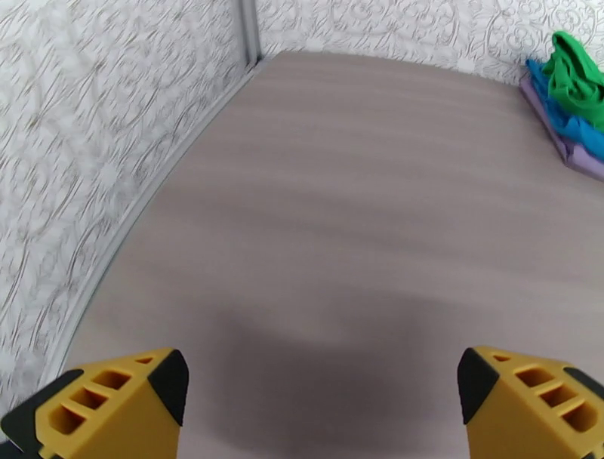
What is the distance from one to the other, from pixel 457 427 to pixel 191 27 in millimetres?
482

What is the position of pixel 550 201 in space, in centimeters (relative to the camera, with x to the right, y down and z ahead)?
(22.7, -2.1, 23.6)

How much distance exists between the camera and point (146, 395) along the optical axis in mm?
67

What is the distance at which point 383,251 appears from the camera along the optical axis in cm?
21.1

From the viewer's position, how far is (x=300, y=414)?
14.6cm

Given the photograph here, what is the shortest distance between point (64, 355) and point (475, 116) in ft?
1.560

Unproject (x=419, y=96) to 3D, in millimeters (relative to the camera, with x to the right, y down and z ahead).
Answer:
(132, -158, 354)

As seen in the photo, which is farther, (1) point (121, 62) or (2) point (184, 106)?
(2) point (184, 106)

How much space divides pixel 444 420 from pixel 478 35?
477mm

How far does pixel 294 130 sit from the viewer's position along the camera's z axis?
30.6cm

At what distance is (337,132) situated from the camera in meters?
0.302

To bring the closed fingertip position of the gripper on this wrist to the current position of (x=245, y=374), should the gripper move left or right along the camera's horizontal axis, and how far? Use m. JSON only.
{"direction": "left", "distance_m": 0.040}

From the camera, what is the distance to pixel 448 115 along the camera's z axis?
1.071 ft

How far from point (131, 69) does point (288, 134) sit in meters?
0.190

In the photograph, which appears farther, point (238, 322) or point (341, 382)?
point (238, 322)

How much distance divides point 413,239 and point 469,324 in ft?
0.240

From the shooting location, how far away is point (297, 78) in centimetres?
38.9

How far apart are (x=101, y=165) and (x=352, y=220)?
249 mm

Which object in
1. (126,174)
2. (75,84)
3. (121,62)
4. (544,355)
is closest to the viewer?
(544,355)

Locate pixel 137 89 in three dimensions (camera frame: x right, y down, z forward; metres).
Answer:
(-0.192, -0.146, 0.281)

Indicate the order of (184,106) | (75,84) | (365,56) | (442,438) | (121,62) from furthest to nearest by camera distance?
(365,56), (184,106), (121,62), (75,84), (442,438)

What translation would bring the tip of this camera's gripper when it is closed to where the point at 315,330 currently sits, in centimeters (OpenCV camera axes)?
(-0.1, 1.4, 8.8)

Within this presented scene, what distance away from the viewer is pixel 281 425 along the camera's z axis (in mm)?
142

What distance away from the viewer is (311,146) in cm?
28.7

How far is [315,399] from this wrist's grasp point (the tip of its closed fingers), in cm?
7.6

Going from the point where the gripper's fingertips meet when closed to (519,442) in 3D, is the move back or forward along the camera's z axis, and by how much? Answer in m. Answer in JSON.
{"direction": "back", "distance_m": 0.042}

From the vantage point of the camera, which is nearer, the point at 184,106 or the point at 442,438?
the point at 442,438
